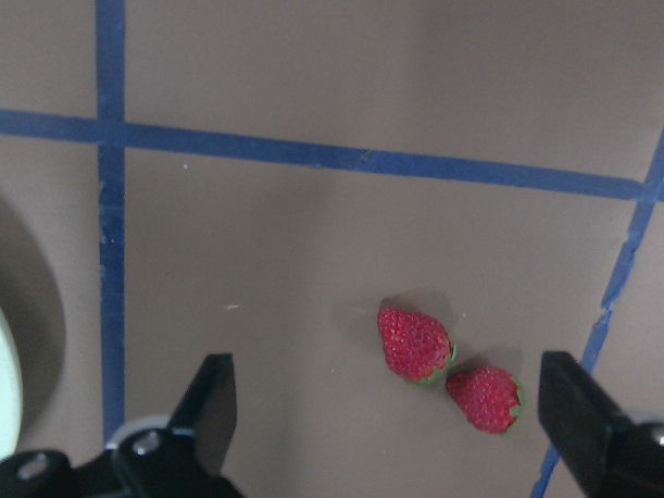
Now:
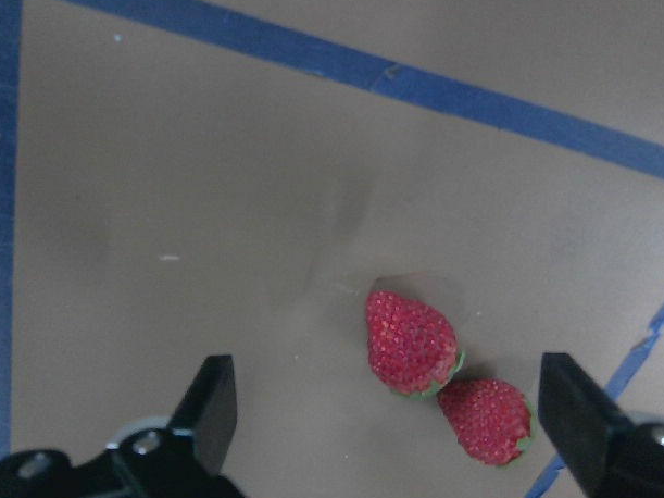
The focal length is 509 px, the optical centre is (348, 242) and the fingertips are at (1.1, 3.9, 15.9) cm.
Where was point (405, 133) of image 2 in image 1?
[383, 193]
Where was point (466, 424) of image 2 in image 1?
[469, 403]
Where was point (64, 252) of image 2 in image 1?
[158, 314]
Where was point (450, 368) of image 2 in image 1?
[446, 356]
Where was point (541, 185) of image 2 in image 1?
[488, 213]
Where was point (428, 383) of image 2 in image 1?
[431, 369]
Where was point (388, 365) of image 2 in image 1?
[399, 360]
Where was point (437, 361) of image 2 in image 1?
[434, 351]
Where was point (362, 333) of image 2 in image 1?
[378, 341]
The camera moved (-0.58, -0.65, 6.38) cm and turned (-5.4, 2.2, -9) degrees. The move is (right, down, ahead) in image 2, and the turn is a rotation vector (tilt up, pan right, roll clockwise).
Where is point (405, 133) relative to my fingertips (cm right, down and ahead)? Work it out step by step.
In image 1: (383, 193)
Lens distortion: small
With the camera's turn undone = (383, 193) rotated by (5.4, -2.2, 9) degrees = (375, 149)
Disparity in x = 375 − 405 = -30 px
Pixels from centre = 375 − 348 = 27 px
Depth = (focal length × move right − pixels from centre × move ahead) ÷ disparity = (509 × (-0.58) − 27 × 6.38) ÷ (-30) = (-295.22 − 172.26) ÷ (-30) = -467.48 ÷ (-30) = 15.6 cm
Right of the camera = (x − centre x) × depth ÷ focal length = (405 − 348) × 15.6 ÷ 509 = 1.7 cm
Down from the camera = (y − centre y) × depth ÷ focal length = (133 − 242) × 15.6 ÷ 509 = -3.3 cm
Offset = (right, down, depth) − fingertips = (1.7, -3.3, 15.6) − (1.1, 3.9, 15.9) = (0.6, -7.2, -0.3) cm
Between the fingers? no
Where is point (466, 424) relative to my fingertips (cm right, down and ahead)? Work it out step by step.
In image 1: (469, 403)
Lens distortion: small
With the camera's turn undone = (469, 403) rotated by (5.4, -2.2, 9) degrees = (424, 366)
Disparity in y = 366 − 424 = -58 px
Pixels from centre = 366 − 242 = 124 px
Depth = (focal length × move down − pixels from centre × move ahead) ÷ disparity = (509 × (-0.65) − 124 × 6.38) ÷ (-58) = (-330.85 − 791.12) ÷ (-58) = -1121.97 ÷ (-58) = 19.3 cm
Right of the camera = (x − centre x) × depth ÷ focal length = (466 − 348) × 19.3 ÷ 509 = 4.5 cm
Down from the camera = (y − centre y) × depth ÷ focal length = (424 − 242) × 19.3 ÷ 509 = 6.9 cm
Offset = (right, down, depth) − fingertips = (4.5, 6.9, 19.3) − (1.1, 3.9, 15.9) = (3.4, 3.0, 3.4) cm
Between the fingers? no
